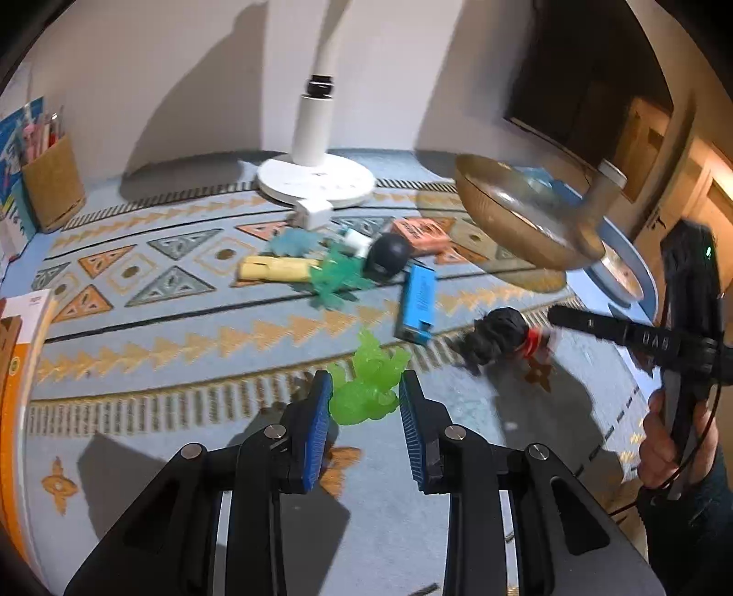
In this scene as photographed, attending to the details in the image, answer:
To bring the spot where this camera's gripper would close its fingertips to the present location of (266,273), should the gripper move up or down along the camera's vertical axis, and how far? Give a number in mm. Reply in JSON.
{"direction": "up", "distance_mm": 62}

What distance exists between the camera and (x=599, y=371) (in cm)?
23.4

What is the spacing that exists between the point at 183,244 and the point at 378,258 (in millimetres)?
188

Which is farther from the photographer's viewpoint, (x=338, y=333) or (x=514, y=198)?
(x=514, y=198)

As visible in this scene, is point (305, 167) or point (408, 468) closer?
point (408, 468)

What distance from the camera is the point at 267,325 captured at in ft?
0.637

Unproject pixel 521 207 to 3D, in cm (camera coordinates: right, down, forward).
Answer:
(29.8, -18.6, 44.8)

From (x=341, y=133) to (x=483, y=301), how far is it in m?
0.343

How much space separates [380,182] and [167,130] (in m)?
0.340

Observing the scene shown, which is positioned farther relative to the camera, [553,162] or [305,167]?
[553,162]

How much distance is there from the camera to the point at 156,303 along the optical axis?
0.182 metres

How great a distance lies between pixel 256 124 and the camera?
1.098 ft

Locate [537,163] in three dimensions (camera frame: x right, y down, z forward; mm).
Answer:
(452, -370, 557)

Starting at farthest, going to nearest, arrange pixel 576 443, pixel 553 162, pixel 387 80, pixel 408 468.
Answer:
pixel 553 162, pixel 387 80, pixel 576 443, pixel 408 468

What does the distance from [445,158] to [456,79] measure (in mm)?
169

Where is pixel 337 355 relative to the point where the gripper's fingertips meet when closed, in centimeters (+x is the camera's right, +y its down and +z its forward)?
(-1.7, -0.1, 6.1)

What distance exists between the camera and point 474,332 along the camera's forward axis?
8.64 inches

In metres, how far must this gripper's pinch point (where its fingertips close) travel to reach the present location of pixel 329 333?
0.076

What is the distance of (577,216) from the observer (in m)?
0.367

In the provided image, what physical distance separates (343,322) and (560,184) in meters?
0.698

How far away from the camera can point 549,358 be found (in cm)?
23.0

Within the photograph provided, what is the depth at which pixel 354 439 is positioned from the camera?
0.155 m

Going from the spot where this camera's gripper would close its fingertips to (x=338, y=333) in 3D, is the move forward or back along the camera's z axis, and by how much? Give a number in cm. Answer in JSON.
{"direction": "forward", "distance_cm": 7.3}

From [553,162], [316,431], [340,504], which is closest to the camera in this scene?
[316,431]

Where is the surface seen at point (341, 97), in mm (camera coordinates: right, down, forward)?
(-32, -320, 344)

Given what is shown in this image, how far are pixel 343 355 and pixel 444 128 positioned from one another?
1.545 ft

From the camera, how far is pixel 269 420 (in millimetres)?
151
